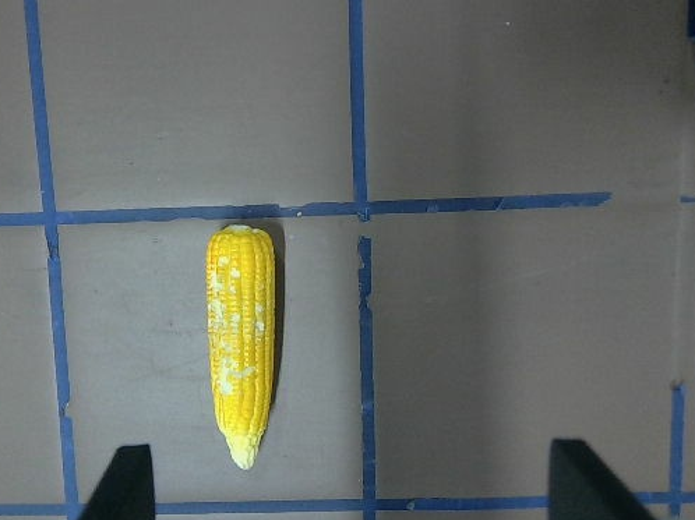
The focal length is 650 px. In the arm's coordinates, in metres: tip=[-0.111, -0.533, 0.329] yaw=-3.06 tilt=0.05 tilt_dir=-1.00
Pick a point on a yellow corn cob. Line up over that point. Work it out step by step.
Yellow corn cob: at (240, 272)
Where the gripper would land: (325, 268)
Gap right in the picture ≈ -0.059 m
Gap up in the picture ≈ 0.006 m
Picture right, in the arm's axes = (cos(yaw), sin(yaw)) = (cos(-3.06), sin(-3.06)) = (-0.997, -0.082)
Picture up, in the arm's axes = (-sin(yaw), cos(yaw)) = (0.082, -0.997)
Move = gap right · picture right + gap up · picture up = -0.059 · (-0.997, -0.082) + 0.006 · (0.082, -0.997) = (0.059, -0.001) m
Target = tip + move = (-0.111, -0.533) + (0.059, -0.001) = (-0.052, -0.534) m
Distance to move = √(0.059² + (-0.001)²) = 0.059 m
Lined up to begin with (within 0.02 m)? 0.059 ≥ 0.02, so no
